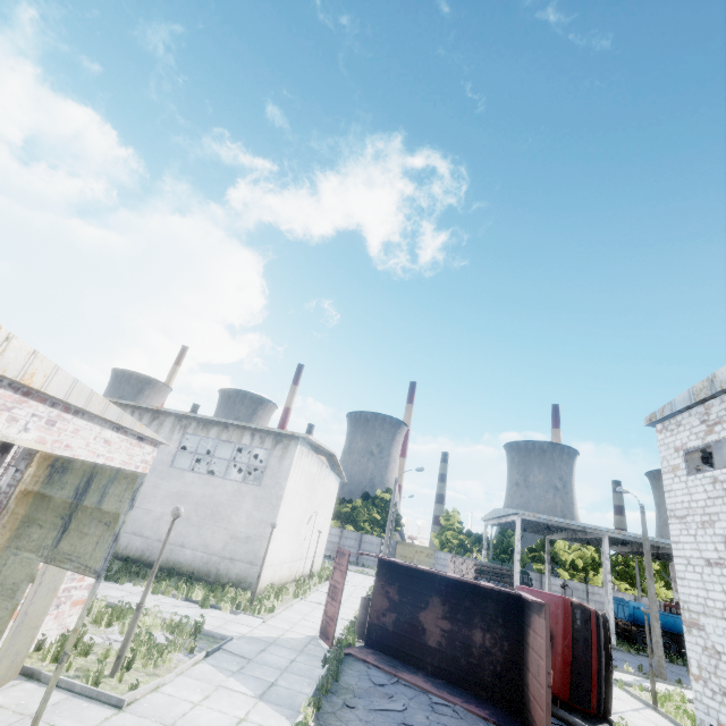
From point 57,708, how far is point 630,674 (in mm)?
25408

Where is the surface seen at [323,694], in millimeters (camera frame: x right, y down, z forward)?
(-981, 8319, 9102)

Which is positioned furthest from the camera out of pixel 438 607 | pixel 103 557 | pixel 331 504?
pixel 331 504

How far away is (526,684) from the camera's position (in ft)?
32.9

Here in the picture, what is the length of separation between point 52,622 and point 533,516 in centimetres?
3252

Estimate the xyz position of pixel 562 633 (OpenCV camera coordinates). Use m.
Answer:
(6.47, 8.80, 11.80)

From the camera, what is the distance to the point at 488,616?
11.7m

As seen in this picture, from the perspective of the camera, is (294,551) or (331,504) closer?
(294,551)

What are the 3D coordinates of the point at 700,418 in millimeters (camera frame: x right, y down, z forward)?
(13342, 2175, 14352)

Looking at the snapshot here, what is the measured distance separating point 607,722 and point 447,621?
18.8 feet

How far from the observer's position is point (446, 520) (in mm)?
69125

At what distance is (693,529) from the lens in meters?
13.9

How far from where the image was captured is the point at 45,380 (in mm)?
7215

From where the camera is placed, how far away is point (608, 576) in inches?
1153

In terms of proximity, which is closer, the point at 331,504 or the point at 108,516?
the point at 108,516

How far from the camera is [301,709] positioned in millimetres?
7789

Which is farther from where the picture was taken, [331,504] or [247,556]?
[331,504]

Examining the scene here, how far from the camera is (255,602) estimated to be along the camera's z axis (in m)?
15.8

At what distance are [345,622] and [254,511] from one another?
272 inches

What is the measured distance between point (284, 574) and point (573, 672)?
15406 millimetres

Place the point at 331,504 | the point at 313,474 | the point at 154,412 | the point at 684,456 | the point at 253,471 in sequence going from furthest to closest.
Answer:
the point at 253,471
the point at 331,504
the point at 313,474
the point at 154,412
the point at 684,456

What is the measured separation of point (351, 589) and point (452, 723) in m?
19.1

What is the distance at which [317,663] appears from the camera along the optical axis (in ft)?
36.3
